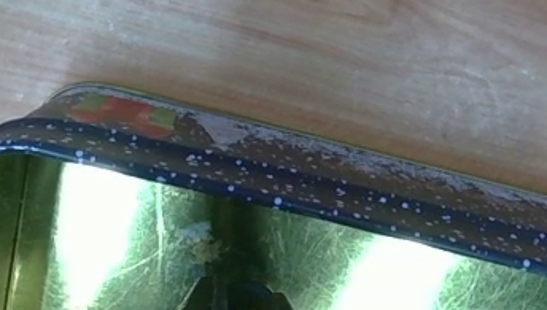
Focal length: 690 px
What is the depth value of the point at <263, 65>? Measure in cm. No need to be exact. Around 15 cm
Which one is closer to the lens, the point at <323, 210> or the point at <294, 280>, in this image? The point at <323, 210>
Next, the distance between the point at <118, 124> and the point at <294, 280>. Measure in cm. No need to be exact. Around 6 cm
Tell me if the point at <19, 161> is nearer to the camera than 7.1 cm. Reply YES or NO. NO
distance camera the point at <3, 215>
Measure in cm. No need to be exact. Around 14 cm
Estimate how far from the lens the point at <525, 242> is. Measure in cm. No need to be exact. Around 11 cm
Could you tell me how far apart the point at <3, 215> and the point at <263, 65> really are? Measure in cm. No need to be exact. Around 6 cm
The point at <323, 210> is how far from the point at <19, 161>? Measure in cm. No need to be exact. Around 7 cm
